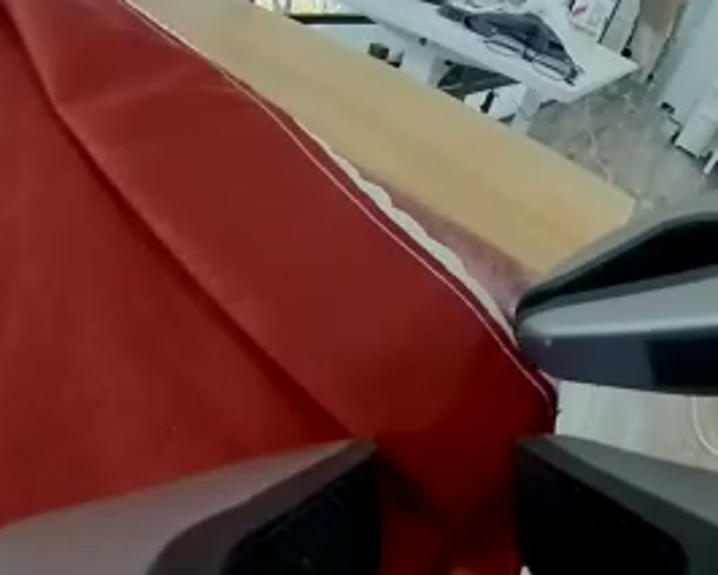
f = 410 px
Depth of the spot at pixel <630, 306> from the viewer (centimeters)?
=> approx. 11.5 cm
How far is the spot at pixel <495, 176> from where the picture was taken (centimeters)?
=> approx. 26.9 cm
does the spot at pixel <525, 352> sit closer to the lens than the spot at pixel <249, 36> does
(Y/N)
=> Y
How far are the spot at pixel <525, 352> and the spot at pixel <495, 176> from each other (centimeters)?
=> approx. 16.4 cm
